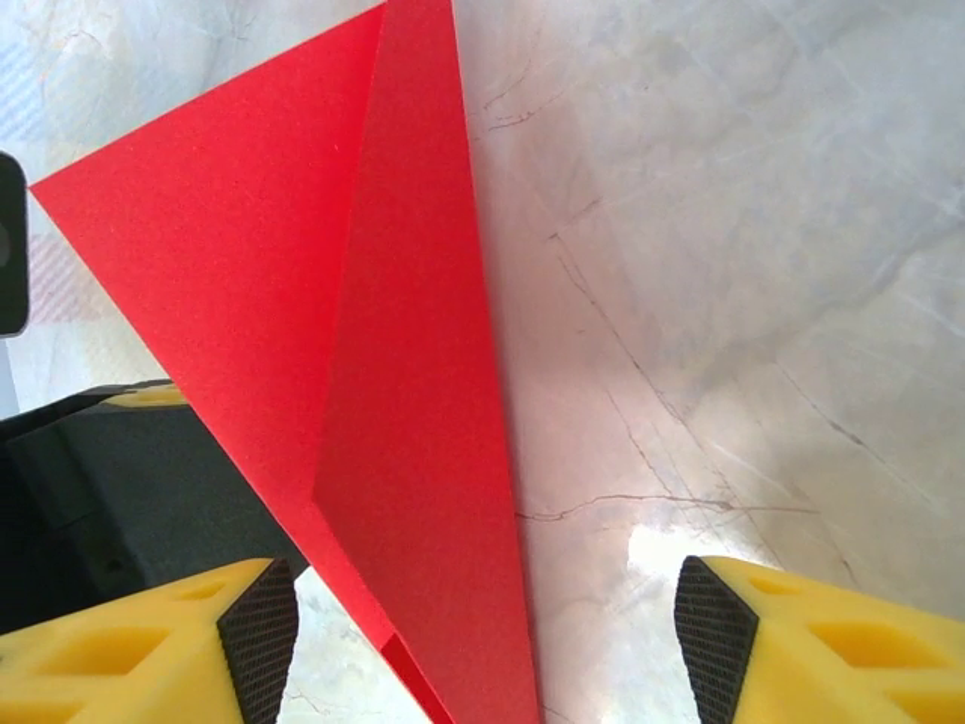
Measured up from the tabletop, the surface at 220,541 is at 52 millimetres.
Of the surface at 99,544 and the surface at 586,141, the surface at 586,141 is lower.
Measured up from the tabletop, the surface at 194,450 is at 54 millimetres.
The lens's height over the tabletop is 98 millimetres.
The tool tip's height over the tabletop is 36 millimetres.
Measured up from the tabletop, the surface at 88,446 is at 69 millimetres.
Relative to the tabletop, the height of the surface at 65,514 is 73 millimetres.
